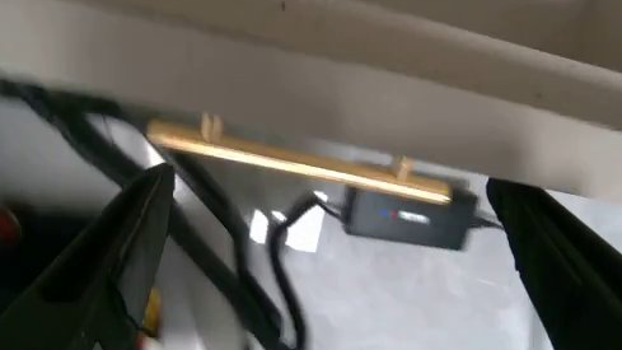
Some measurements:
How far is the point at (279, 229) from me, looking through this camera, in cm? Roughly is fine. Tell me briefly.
The point at (279, 229) sits about 63 centimeters away.
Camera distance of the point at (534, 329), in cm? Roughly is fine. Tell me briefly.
Approximately 74 centimeters.
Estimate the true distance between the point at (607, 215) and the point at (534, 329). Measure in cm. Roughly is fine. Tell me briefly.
They're about 23 centimeters apart.
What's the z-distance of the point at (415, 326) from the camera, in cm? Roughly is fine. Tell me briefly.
That's 71 centimeters.
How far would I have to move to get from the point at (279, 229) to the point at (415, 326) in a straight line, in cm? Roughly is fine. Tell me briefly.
30 centimeters or so.
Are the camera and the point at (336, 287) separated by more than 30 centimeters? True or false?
true
